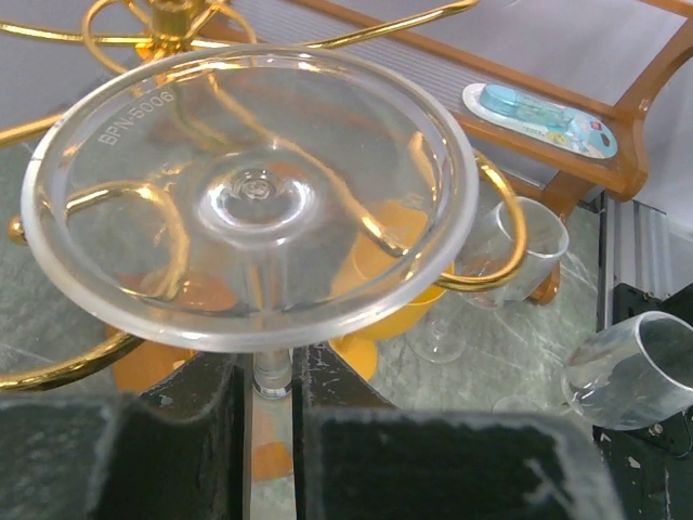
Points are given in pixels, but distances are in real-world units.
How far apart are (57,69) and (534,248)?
1.853ft

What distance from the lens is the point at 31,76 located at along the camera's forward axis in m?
0.502

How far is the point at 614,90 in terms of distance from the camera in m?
0.629

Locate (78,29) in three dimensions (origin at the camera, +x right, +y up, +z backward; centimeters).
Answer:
(-32.6, 28.1, -53.6)

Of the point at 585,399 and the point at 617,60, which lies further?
the point at 617,60

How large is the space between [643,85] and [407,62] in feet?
0.797

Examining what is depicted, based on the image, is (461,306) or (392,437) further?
(461,306)

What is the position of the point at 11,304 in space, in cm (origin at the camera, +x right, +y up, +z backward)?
(-30.4, -4.1, -39.2)

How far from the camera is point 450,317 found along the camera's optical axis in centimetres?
51.6

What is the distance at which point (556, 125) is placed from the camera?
0.500 m

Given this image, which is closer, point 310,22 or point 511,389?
point 511,389

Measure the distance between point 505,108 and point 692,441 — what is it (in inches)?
14.97

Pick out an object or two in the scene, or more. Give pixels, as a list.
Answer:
- clear wine glass (248,195)

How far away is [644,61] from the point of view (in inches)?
23.59

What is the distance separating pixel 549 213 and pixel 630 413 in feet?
0.500

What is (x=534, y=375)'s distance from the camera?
50.2cm

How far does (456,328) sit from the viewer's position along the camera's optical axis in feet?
1.675

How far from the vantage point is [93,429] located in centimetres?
3.1
